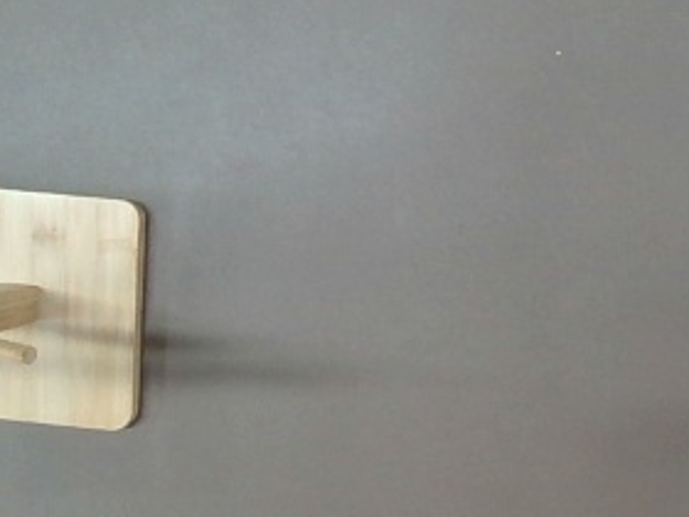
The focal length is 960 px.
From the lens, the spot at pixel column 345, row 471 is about 671 millimetres away.
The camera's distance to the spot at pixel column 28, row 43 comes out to 690 millimetres.
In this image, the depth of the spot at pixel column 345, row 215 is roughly 658 millimetres.
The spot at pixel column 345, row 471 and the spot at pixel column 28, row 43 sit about 362 millimetres from each other.
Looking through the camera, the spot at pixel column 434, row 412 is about 656 millimetres away.
